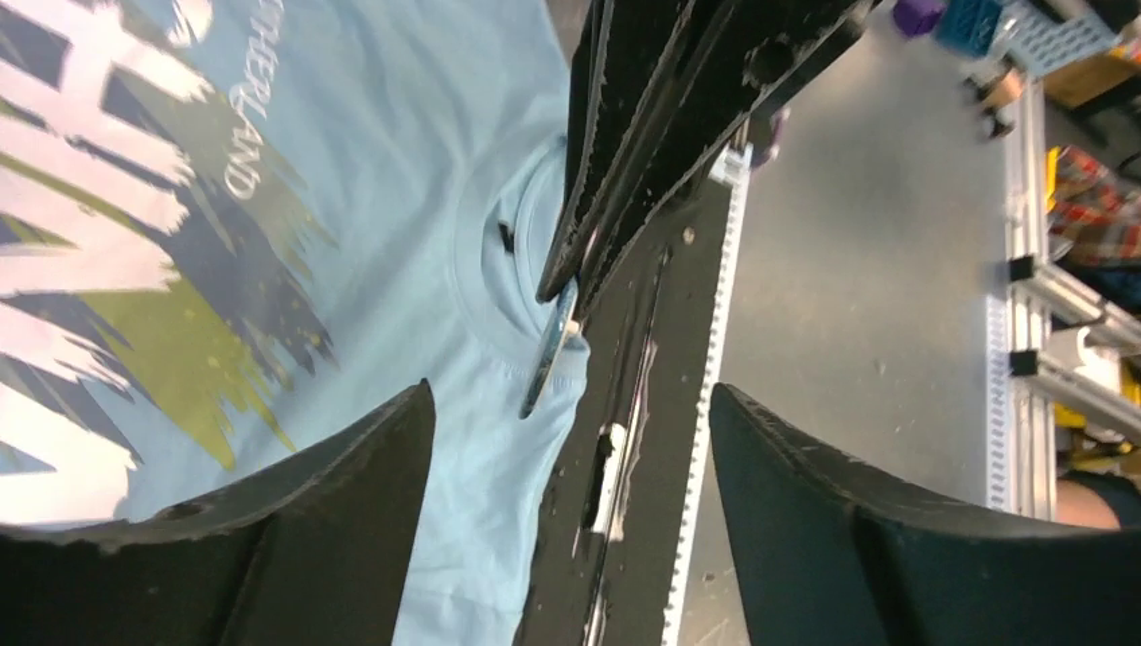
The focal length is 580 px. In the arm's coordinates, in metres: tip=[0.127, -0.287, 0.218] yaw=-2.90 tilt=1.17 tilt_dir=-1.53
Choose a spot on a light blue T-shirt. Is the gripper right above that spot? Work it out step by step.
Light blue T-shirt: at (275, 155)
Spot straight below the gripper: (423, 439)
Error right in the picture ≈ -0.093 m
Error up in the picture ≈ 0.155 m
Picture right, in the arm's axes = (cos(yaw), sin(yaw)) = (cos(-2.90), sin(-2.90)) = (-0.971, -0.239)
Picture up, in the arm's axes = (-sin(yaw), cos(yaw)) = (0.239, -0.971)
Move = error right × picture right + error up × picture up = -0.093 × (-0.971, -0.239) + 0.155 × (0.239, -0.971) = (0.127, -0.128) m
Target = tip + move = (0.127, -0.287) + (0.127, -0.128) = (0.254, -0.415) m
Length of the move = √(0.127² + (-0.128)²) = 0.180 m
Lined up (within 0.02 m)? 0.180 ≥ 0.02, so no
